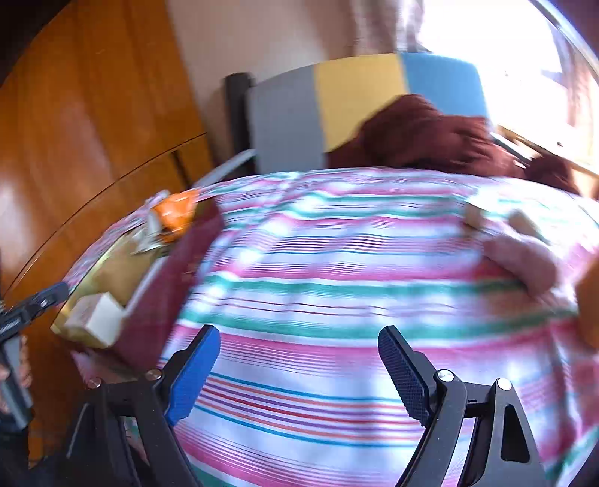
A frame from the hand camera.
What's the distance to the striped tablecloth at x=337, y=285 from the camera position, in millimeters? 206 millimeters, roughly.
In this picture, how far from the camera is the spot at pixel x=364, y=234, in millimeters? I'd estimate 252 millimeters.
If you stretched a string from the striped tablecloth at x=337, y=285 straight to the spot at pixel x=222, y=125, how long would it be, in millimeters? Around 1511 millimeters.
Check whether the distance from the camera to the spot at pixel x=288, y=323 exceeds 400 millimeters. No.
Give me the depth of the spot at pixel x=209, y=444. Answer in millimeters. It's about 111 millimeters away.
